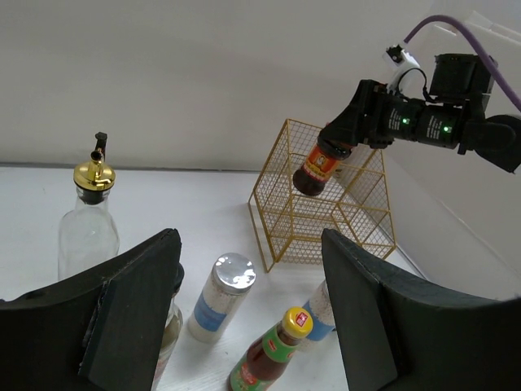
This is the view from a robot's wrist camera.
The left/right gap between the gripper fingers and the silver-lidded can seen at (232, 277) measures 3.3 cm left.
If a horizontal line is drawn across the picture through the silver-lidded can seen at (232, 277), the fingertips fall above it.
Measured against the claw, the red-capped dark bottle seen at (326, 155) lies right.
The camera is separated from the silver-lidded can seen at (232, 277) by 40.9 cm.
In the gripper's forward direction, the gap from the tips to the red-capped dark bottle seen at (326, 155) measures 32.8 cm.
